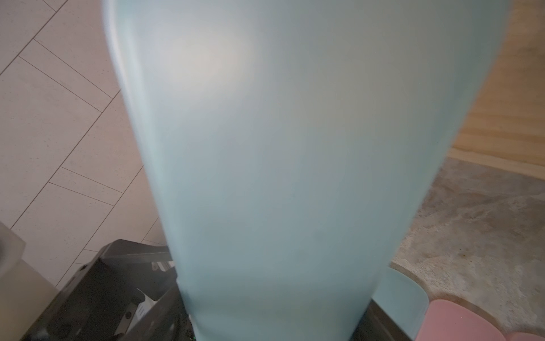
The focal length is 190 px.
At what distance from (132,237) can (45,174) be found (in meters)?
0.257

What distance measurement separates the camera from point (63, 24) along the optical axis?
0.355m

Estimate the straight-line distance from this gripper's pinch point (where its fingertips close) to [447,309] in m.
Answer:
0.332

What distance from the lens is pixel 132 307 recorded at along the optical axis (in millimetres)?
186

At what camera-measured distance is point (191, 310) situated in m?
0.078

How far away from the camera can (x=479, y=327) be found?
248 millimetres

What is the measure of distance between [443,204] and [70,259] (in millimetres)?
824

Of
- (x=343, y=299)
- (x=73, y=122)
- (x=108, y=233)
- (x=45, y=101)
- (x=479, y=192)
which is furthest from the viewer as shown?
(x=108, y=233)

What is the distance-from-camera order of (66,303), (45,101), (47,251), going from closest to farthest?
(66,303) → (45,101) → (47,251)

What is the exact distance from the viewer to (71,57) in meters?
0.375

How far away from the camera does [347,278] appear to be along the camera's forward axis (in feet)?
0.221

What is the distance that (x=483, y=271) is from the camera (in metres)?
0.270

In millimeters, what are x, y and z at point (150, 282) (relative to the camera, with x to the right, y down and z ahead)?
(-105, 87, 177)

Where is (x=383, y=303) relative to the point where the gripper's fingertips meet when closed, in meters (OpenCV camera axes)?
(0.191, 0.132, 0.211)

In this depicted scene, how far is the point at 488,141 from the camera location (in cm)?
15.5

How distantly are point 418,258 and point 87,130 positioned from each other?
69.1cm

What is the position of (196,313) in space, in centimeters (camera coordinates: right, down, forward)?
(-2.8, 5.1, 7.9)

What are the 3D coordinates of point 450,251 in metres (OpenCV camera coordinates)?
(0.288, 0.101, 0.294)

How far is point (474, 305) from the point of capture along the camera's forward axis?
0.855 feet

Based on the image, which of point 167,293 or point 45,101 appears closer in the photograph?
point 167,293

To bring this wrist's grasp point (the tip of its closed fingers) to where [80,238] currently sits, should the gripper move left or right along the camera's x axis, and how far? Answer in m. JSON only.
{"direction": "left", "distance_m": 0.467}

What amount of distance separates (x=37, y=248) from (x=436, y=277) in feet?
2.590

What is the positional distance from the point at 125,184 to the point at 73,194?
0.339ft

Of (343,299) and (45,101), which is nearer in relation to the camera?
(343,299)

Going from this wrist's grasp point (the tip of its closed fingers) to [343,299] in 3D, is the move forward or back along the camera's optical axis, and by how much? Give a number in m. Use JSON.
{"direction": "back", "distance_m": 0.024}

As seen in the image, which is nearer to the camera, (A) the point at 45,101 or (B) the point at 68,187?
(A) the point at 45,101

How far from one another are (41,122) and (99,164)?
0.118 metres
